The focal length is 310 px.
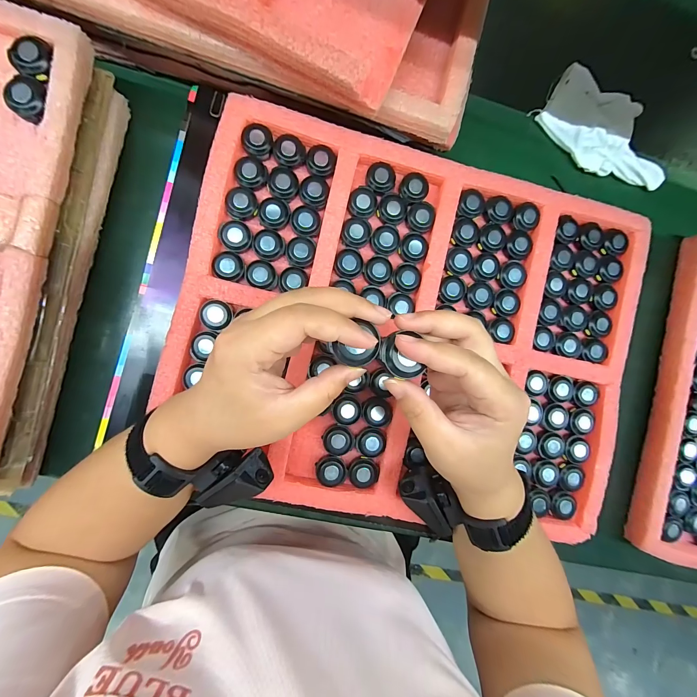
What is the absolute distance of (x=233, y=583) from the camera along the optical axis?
0.236 m

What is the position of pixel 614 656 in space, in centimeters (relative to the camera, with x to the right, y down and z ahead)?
(107.8, 124.9, 124.5)

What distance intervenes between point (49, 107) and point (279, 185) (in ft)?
0.579

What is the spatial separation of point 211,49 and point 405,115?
174 millimetres

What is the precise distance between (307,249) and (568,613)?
0.411 meters

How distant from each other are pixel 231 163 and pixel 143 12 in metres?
0.120

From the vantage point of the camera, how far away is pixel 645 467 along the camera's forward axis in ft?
1.188

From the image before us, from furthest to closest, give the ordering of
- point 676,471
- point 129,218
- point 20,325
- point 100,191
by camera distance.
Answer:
point 676,471 → point 129,218 → point 100,191 → point 20,325

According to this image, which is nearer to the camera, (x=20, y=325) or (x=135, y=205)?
(x=20, y=325)

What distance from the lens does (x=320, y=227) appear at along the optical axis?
11.74 inches

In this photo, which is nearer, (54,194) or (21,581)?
(21,581)

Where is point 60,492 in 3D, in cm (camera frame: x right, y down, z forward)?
(-22.1, 11.1, 23.7)

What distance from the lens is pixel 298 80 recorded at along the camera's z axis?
263 millimetres

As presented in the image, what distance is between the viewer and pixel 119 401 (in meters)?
0.304

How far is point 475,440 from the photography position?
0.601 feet

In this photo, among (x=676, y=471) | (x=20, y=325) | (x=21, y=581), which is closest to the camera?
(x=21, y=581)

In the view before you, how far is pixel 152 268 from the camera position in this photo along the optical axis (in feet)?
1.014

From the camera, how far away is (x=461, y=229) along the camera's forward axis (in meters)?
0.318

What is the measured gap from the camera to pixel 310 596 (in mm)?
233

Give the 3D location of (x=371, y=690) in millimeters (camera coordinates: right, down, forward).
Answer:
(15, 212, 191)

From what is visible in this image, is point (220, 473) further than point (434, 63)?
No

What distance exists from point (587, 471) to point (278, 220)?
0.414 meters

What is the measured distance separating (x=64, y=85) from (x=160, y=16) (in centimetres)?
9.4
